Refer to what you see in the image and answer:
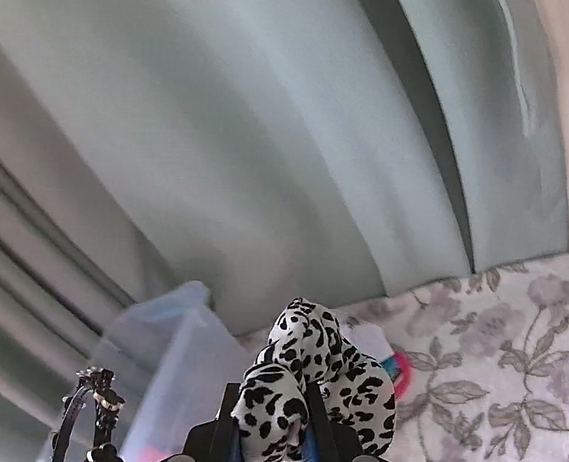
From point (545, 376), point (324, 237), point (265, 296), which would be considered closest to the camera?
point (545, 376)

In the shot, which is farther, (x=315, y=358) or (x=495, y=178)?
(x=495, y=178)

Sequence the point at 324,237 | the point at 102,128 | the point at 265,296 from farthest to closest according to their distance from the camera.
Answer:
1. the point at 265,296
2. the point at 324,237
3. the point at 102,128

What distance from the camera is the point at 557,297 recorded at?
12.21 inches

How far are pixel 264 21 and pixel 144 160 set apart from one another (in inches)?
7.79

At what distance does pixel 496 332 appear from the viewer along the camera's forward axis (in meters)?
0.327

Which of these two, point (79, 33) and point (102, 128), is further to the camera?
point (102, 128)

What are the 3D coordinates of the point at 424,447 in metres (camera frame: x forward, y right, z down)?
(0.276, 0.132, 0.190)

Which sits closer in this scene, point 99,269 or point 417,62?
point 417,62

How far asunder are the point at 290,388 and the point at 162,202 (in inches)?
13.48

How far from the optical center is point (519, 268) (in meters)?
0.366

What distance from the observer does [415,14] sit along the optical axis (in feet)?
0.728

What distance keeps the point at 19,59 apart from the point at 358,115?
352mm

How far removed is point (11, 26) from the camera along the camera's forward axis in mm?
264

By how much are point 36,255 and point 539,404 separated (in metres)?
0.625

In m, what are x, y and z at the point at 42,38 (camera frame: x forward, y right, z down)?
(0.276, -0.234, -0.208)

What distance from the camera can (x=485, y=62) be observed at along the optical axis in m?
0.233

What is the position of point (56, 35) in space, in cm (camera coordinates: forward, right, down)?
(27.5, -21.4, -20.4)

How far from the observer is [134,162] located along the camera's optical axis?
370mm

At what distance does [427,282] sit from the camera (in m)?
0.412

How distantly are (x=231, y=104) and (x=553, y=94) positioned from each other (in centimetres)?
27.8

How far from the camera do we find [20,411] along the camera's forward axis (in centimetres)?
35.8

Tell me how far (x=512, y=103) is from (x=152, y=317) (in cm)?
48.0
